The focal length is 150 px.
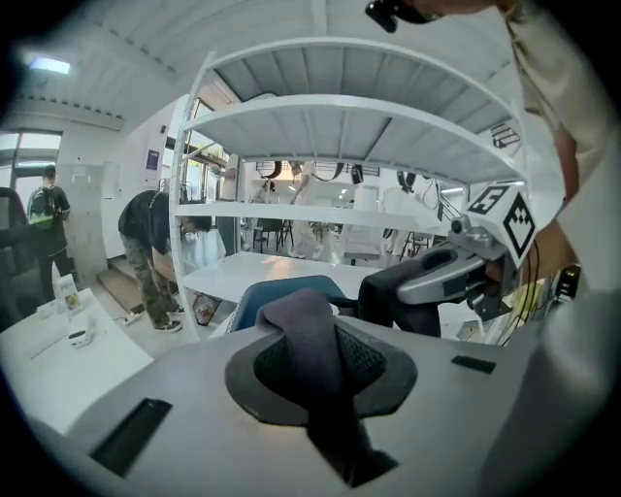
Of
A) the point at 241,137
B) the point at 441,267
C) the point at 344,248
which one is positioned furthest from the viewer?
the point at 344,248

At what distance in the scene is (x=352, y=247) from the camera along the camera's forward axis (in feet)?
4.775

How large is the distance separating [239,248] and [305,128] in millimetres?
1018

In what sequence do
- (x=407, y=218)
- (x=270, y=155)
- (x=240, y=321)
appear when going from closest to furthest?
(x=240, y=321), (x=407, y=218), (x=270, y=155)

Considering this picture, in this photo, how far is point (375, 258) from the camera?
1.475 metres

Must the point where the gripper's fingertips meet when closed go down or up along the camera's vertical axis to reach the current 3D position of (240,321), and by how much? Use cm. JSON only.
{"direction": "down", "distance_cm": 12.9}

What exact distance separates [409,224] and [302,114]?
23.82 inches

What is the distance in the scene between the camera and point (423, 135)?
1.608 ft

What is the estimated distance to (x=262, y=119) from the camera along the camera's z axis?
0.507m

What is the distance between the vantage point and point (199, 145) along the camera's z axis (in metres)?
3.491

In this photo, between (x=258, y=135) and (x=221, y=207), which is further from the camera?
(x=258, y=135)

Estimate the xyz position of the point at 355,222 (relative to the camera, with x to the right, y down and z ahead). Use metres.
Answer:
(0.138, -0.080, 0.473)

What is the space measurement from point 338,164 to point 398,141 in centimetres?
47.6

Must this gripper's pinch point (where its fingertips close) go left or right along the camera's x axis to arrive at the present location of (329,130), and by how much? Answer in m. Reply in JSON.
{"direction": "right", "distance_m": 0.071}

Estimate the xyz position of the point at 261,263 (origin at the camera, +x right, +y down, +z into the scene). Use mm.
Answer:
(-365, 117, 986)

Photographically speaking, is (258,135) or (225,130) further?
(258,135)

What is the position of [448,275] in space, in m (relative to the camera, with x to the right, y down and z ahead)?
(0.137, 0.029, 0.117)

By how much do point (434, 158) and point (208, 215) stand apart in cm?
126.9

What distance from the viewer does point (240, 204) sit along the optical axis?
0.494 metres

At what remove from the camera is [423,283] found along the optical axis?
13.0 centimetres

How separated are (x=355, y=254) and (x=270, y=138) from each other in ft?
4.007

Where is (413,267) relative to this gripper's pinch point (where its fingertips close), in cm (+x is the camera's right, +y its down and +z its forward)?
(12.2, -2.7, 5.9)

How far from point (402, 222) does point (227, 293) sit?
76.3cm

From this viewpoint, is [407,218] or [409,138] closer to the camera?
[407,218]

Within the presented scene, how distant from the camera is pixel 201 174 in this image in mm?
3982

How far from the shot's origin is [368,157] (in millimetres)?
880

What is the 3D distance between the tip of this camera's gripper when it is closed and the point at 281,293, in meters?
0.288
